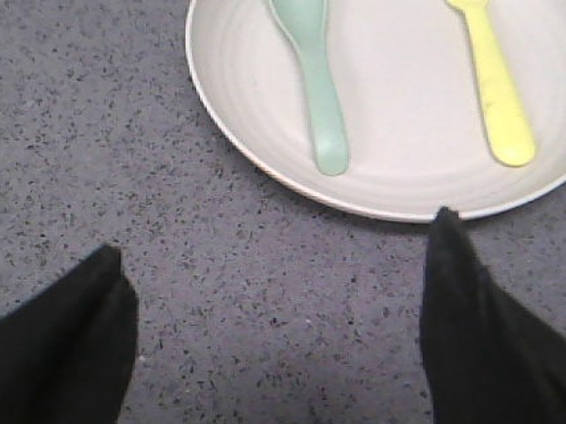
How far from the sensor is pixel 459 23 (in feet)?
1.212

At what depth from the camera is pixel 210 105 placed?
0.305 meters

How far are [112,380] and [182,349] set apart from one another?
18.3cm

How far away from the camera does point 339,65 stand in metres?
0.356

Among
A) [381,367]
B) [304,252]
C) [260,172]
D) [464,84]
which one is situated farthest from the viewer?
[464,84]

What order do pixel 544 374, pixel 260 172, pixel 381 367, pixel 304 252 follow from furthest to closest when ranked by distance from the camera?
1. pixel 260 172
2. pixel 304 252
3. pixel 381 367
4. pixel 544 374

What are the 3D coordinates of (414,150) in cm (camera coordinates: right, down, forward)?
(6.7, -3.2, 33.2)

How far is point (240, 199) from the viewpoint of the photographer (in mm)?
318

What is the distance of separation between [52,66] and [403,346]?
9.24 inches

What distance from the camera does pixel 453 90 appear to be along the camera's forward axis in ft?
1.144

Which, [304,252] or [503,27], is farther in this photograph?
[503,27]

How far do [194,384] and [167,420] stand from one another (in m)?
0.017

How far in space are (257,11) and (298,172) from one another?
0.113 m

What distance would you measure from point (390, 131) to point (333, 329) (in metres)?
0.110

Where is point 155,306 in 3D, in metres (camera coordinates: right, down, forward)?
(-0.056, 0.041, 0.290)

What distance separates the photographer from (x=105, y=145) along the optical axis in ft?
1.084

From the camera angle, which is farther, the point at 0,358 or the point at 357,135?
the point at 357,135

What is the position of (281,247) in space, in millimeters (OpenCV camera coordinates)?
(-1, 16, 306)

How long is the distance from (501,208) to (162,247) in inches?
6.05

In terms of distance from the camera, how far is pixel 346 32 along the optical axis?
0.366 meters

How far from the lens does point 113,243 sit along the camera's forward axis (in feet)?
0.998

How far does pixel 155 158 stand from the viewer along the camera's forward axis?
12.91 inches

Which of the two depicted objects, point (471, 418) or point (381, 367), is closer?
point (471, 418)
